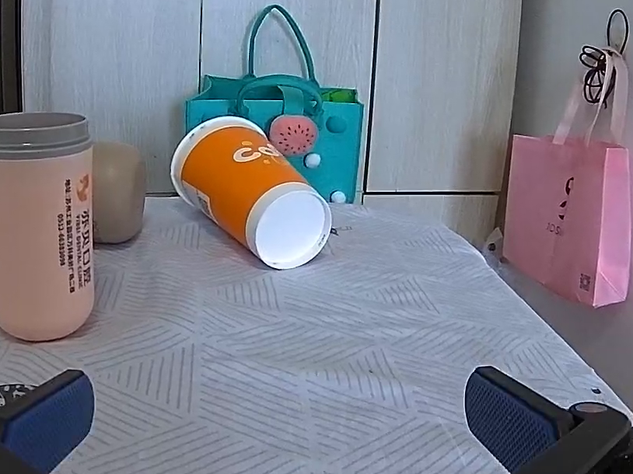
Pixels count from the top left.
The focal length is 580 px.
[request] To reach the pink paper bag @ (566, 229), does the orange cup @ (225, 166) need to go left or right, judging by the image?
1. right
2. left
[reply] 1
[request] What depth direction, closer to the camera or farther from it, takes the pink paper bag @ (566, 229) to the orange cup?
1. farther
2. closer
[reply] 2
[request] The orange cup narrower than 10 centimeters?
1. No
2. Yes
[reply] 2
